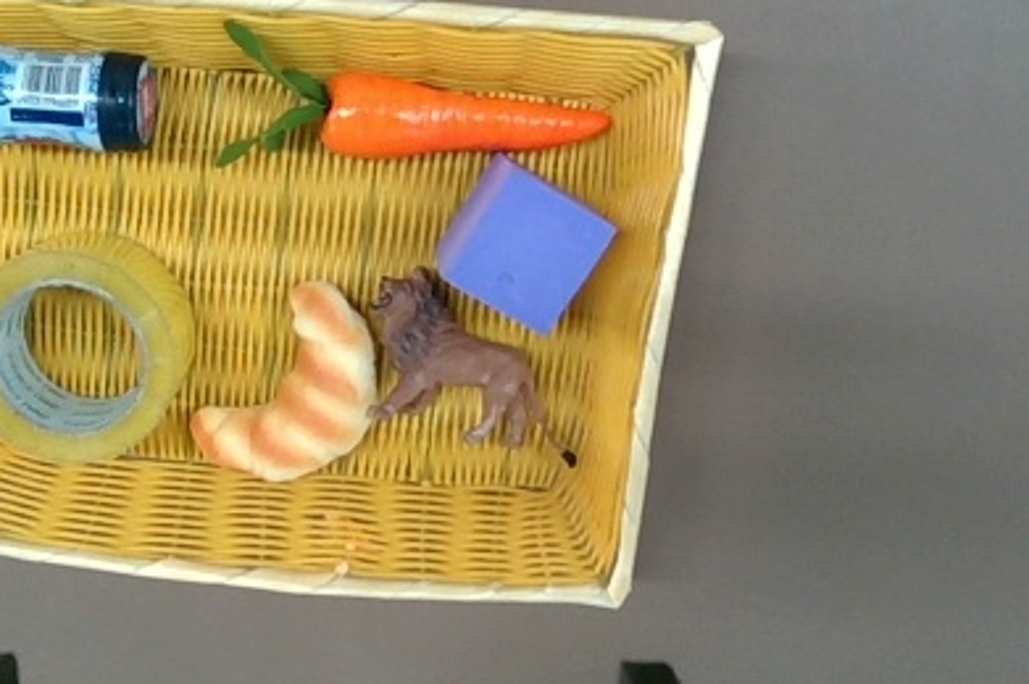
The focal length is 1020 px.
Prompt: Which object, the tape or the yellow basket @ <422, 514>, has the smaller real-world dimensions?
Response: The tape.

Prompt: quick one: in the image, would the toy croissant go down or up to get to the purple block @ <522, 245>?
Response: Up.

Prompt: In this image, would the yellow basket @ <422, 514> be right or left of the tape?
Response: Right.

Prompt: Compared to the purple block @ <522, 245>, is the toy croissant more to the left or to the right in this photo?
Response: Left.

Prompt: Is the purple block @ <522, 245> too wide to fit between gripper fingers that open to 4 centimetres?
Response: Yes.

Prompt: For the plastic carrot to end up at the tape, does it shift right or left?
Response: Left.

